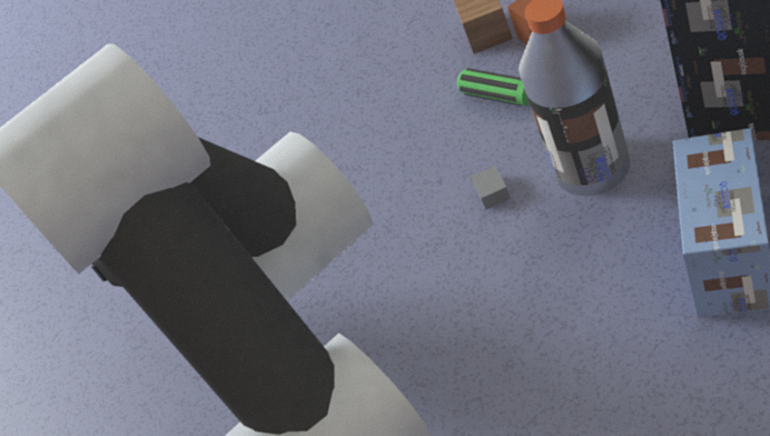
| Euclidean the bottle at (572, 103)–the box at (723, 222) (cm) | 15.9 |
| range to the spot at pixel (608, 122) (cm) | 94.0 |
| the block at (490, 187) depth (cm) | 101.5 |
